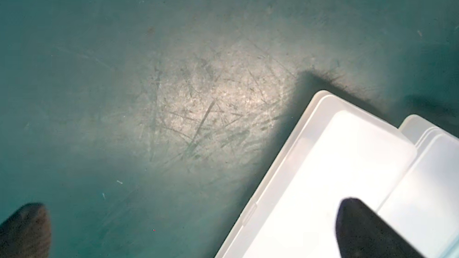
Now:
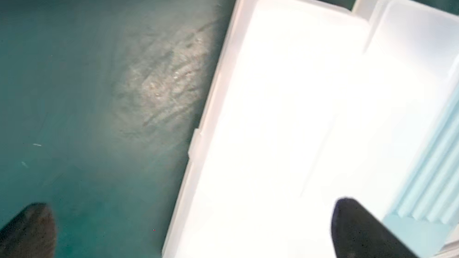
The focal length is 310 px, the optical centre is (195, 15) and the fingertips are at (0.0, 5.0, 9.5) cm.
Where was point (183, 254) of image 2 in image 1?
out of view
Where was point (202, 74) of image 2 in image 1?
[265, 152]
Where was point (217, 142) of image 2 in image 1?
[273, 217]
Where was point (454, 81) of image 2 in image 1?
out of view
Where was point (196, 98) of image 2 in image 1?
[255, 170]
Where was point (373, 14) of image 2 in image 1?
[420, 141]
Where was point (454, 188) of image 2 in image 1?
out of view
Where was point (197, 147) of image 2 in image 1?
[251, 214]
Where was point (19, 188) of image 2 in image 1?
[91, 213]
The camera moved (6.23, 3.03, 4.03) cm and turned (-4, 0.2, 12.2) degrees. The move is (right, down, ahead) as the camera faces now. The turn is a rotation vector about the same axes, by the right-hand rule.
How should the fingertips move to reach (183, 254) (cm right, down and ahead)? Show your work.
Same point in image 1: out of view, so can't triangulate
Depth by eye ≈ 19.7 cm
Right of the camera ≈ -0.8 cm
Down from the camera ≈ 14.2 cm
From the fingertips = (right, down, depth) − fingertips = (-0.8, 14.2, 19.7) − (0.0, 5.0, 9.5) = (-0.8, 9.2, 10.2) cm
Between the fingers? no
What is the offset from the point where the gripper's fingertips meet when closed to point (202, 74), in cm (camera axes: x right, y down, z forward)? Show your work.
Same point in image 1: (265, 152)
Lens distortion: small
Without the rotation = (265, 152) rotated by (4, -0.2, -12.2) degrees = (286, 110)
Disparity in x = 286 − 202 = 84 px
Pixels from centre = 286 − 195 = 91 px
Depth = (focal length × move right − pixels from centre × move ahead) / disparity = (310 × 6.23 − 91 × 4.03) / 84 = (1931.3 − 366.73) / 84 = 1564.57 / 84 = 18.6 cm
Right of the camera ≈ 0.4 cm
Down from the camera ≈ 3.3 cm
From the fingertips = (right, down, depth) − fingertips = (0.4, 3.3, 18.6) − (0.0, 5.0, 9.5) = (0.4, -1.7, 9.1) cm
Between the fingers? no
